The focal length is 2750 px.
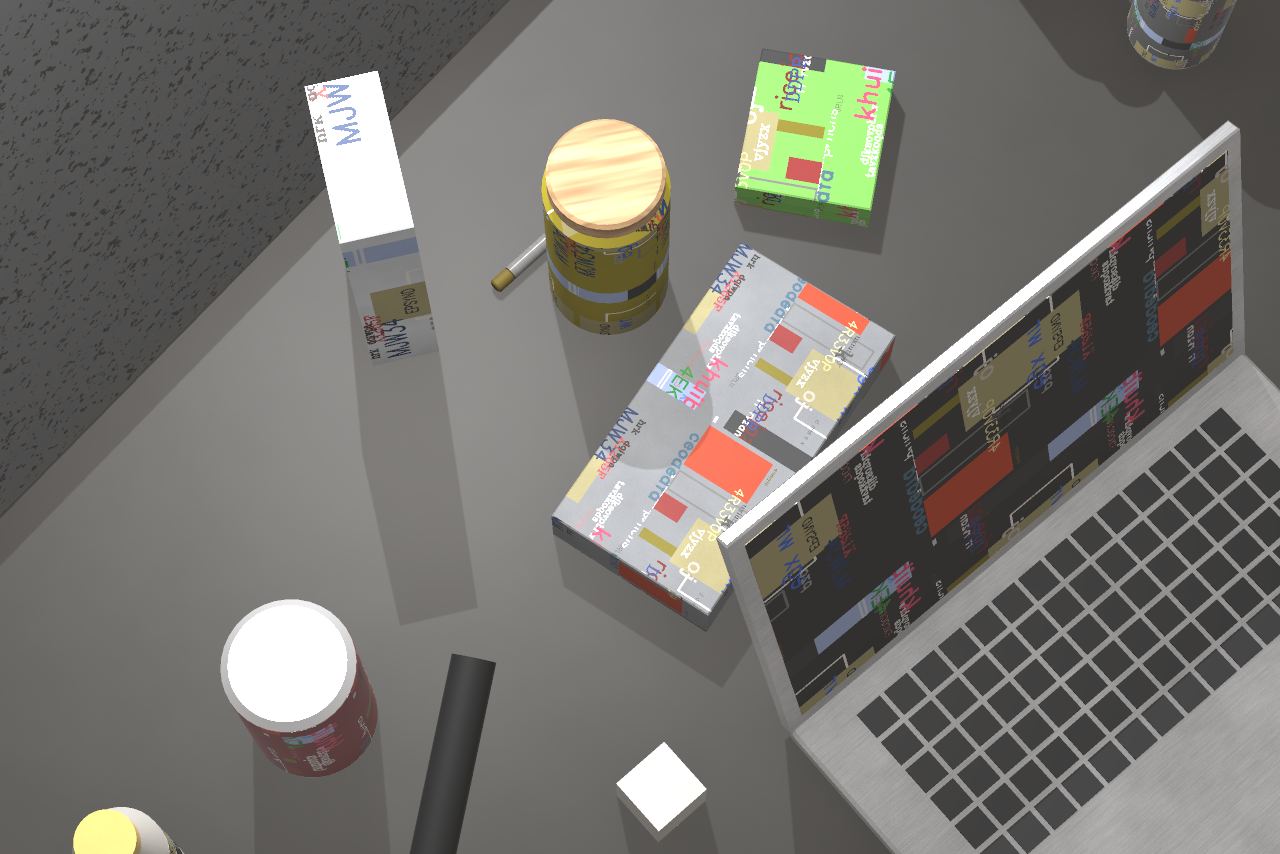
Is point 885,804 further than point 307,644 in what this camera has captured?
Yes

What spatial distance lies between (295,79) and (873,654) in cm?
82.7

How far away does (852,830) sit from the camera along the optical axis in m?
1.43

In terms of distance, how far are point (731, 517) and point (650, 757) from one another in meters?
0.13

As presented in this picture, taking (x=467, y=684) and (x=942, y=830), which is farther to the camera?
(x=942, y=830)

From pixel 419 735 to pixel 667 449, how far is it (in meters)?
0.20

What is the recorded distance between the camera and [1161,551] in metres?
1.46

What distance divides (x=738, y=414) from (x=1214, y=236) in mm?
264

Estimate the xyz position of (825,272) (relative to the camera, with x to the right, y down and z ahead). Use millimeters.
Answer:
(103, -86, 1526)

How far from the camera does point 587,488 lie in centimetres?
144.8

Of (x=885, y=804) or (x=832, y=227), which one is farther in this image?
(x=832, y=227)

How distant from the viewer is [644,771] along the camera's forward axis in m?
1.41

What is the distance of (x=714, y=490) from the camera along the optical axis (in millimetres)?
1448

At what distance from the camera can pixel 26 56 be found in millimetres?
1708

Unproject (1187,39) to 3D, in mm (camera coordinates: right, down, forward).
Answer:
(303, -215, 1524)

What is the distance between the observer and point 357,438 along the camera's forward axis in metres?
1.50

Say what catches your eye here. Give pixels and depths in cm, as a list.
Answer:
- can (299, 687): 132.7 cm

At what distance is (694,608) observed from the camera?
4.695 ft
